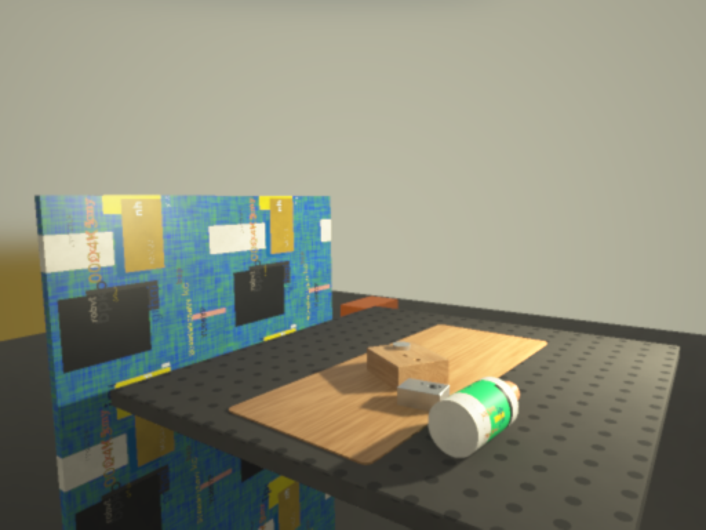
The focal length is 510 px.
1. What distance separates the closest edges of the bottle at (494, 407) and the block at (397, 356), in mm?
117 millimetres
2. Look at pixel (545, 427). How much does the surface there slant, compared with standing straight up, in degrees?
90 degrees
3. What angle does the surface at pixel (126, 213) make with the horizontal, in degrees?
90 degrees
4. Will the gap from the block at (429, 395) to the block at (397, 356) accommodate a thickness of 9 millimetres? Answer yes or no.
Yes
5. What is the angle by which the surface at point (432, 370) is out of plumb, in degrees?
1 degree
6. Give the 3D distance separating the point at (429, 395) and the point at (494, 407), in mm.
120 millimetres
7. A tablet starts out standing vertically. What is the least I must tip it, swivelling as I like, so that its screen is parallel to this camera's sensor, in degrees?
7 degrees
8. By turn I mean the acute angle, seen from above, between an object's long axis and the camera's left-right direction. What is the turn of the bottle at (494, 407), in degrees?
48 degrees
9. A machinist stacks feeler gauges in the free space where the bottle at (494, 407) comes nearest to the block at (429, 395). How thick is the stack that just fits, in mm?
38 millimetres
